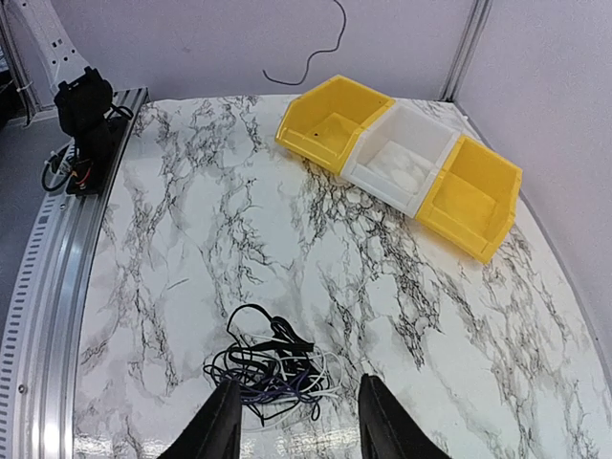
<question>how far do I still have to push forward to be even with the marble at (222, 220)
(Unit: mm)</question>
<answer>329 mm</answer>
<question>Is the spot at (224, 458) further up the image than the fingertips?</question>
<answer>no</answer>
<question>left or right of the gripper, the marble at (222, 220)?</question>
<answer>left</answer>
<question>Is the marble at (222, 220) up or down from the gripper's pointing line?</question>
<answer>down</answer>
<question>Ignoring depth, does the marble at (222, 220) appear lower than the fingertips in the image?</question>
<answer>no</answer>
